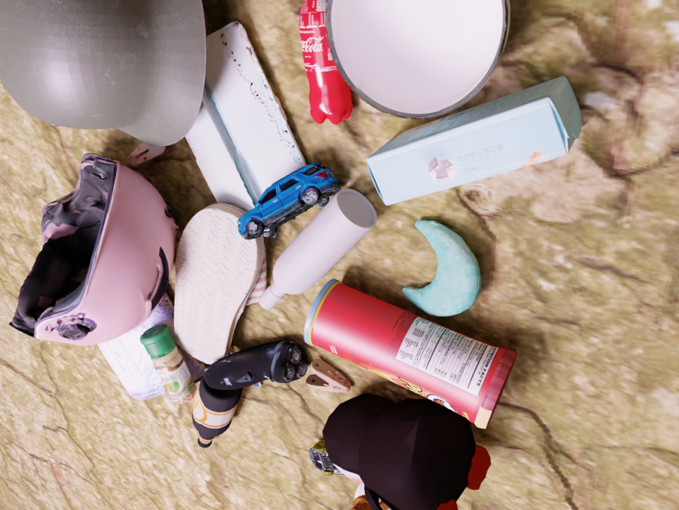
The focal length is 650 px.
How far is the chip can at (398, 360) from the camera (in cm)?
70.5
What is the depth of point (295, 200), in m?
0.67
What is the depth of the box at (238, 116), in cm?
71.6
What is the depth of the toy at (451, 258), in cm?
67.3
